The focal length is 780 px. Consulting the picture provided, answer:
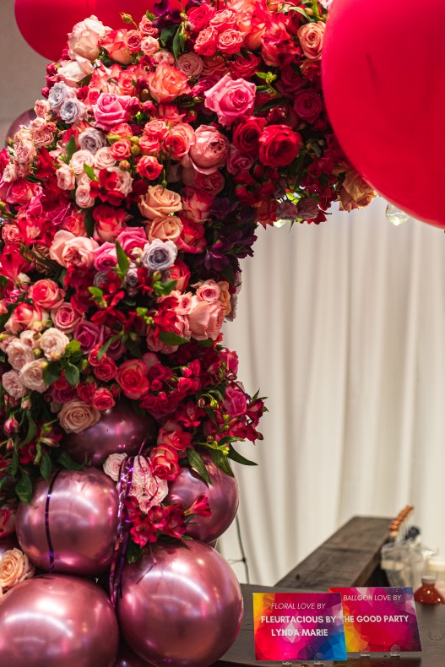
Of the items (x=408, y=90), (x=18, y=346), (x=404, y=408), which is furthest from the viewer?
(x=404, y=408)

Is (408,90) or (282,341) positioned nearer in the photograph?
(408,90)

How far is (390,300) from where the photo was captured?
15.3 feet

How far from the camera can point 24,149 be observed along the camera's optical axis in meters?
1.62

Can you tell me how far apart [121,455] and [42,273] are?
39 cm

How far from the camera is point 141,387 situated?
144cm

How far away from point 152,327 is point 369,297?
134 inches

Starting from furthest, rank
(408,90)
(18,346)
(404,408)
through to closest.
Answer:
(404,408) > (18,346) > (408,90)

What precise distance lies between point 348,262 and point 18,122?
303 cm

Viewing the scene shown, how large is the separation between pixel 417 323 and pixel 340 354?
0.49 metres

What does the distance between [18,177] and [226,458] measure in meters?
0.73

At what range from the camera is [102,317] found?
4.61ft

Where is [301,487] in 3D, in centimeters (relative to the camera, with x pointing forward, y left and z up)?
(478, -48, -94)

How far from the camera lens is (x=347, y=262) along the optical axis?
15.6 feet

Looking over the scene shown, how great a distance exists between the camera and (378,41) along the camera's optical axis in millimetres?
1102

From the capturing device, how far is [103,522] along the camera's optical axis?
141cm

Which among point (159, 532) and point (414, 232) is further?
point (414, 232)

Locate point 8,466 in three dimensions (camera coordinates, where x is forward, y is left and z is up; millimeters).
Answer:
(1489, 406, -252)

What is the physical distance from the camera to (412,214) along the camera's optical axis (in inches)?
48.4

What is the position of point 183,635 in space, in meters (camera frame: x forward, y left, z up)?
(1.37, 0.07, -0.53)

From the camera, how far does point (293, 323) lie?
487 centimetres

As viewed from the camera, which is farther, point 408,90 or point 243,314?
point 243,314

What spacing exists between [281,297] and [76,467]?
3558 millimetres
